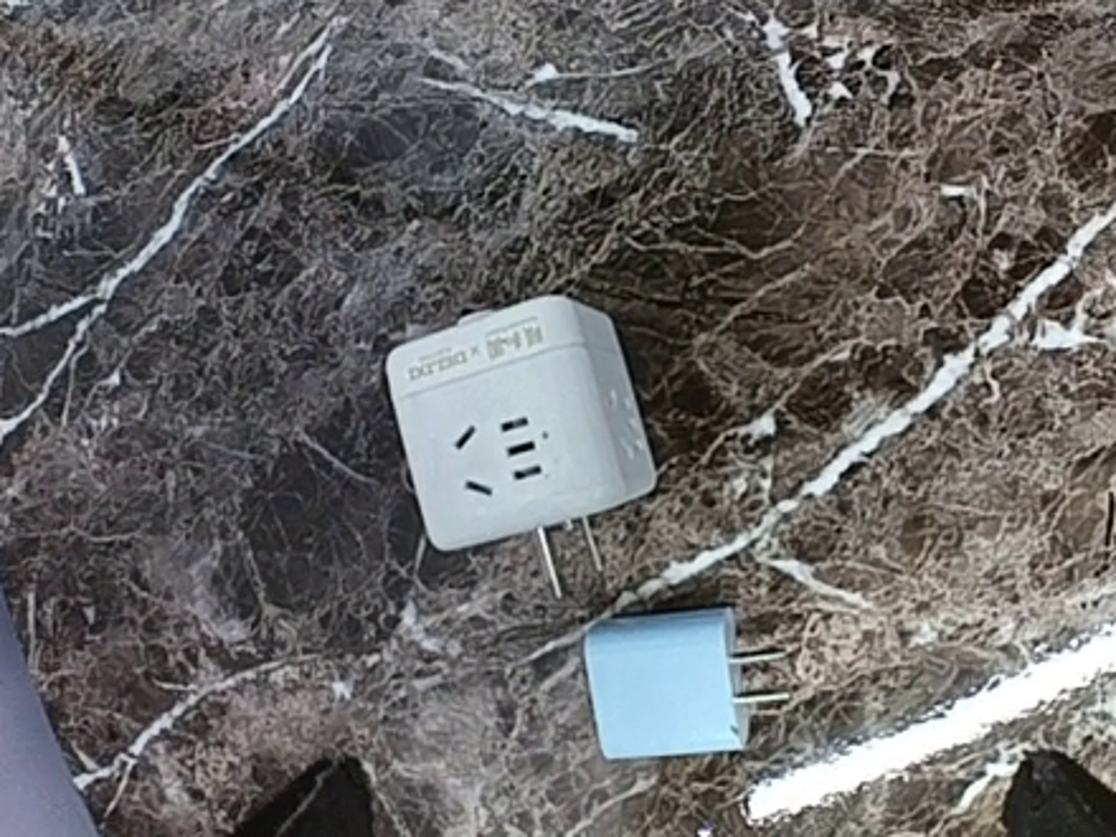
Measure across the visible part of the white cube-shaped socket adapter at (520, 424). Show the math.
True span ~ 5.7 cm
Endpoints: (490, 314), (548, 527)
Span in pixels = sqrt((548 - 490)**2 + (527 - 314)**2) = 221 px
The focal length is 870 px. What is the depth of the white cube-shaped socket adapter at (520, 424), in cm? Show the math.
Depth = focal length * true span / span in pixels = 870 * 5.7 / 221 = 22.4 cm
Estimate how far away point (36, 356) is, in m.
0.325
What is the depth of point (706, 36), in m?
0.276
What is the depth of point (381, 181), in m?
0.294
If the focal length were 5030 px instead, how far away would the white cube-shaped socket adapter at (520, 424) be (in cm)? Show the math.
Depth = focal length * true span / span in pixels = 5030 * 5.7 / 221 = 129.7 cm
